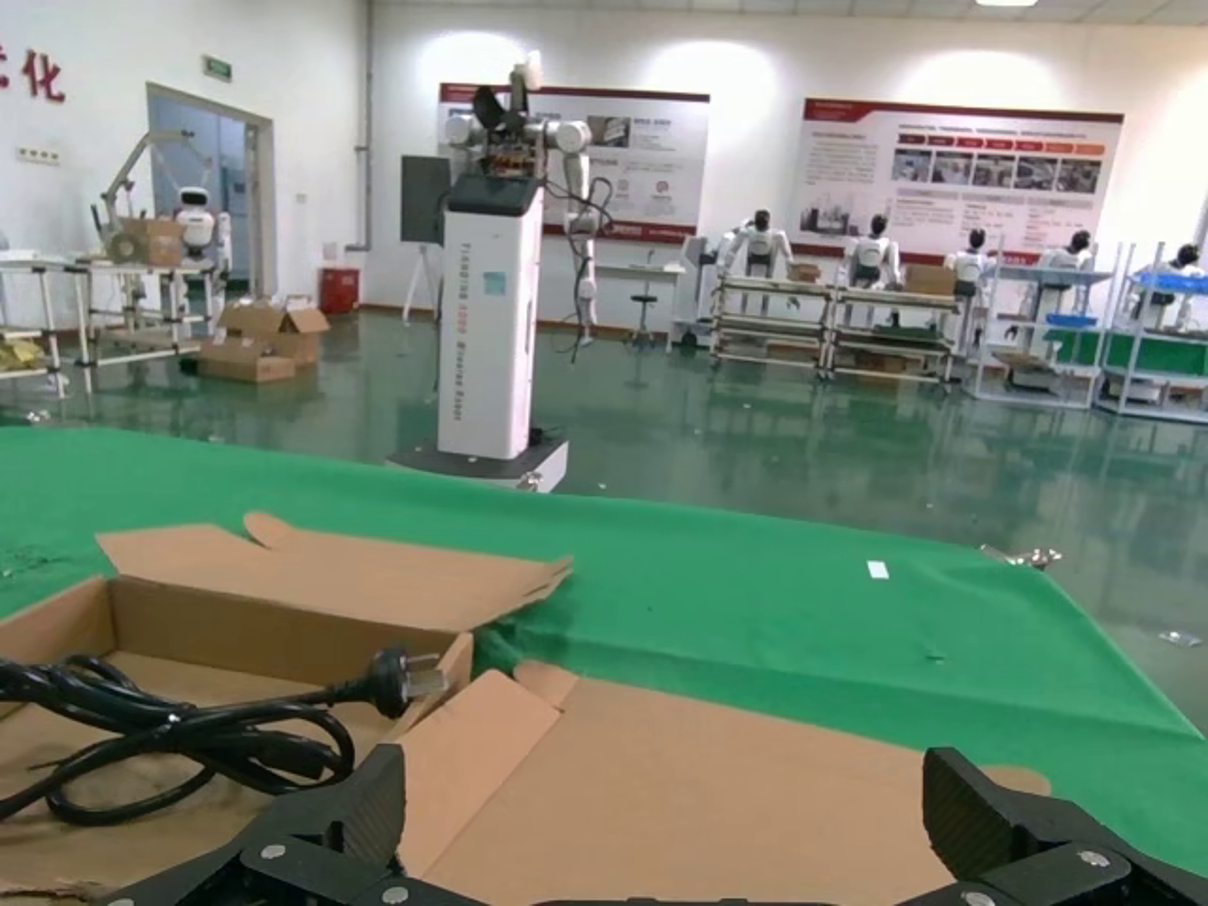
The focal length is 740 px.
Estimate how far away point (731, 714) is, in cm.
46.3
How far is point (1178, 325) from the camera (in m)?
5.193
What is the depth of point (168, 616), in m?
0.474
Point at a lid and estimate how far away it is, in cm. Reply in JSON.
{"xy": [397, 584], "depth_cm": 57.4}
